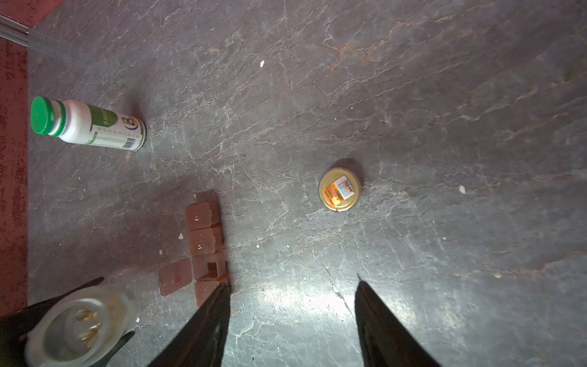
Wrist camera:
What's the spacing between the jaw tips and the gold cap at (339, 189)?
around 11.6cm
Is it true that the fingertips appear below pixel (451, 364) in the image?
no
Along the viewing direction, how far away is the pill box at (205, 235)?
around 24.4cm
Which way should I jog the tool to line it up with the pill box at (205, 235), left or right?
left
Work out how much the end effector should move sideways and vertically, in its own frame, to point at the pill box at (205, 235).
left by 9.8cm and down by 7.8cm
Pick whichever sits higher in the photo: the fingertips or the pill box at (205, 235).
the pill box at (205, 235)
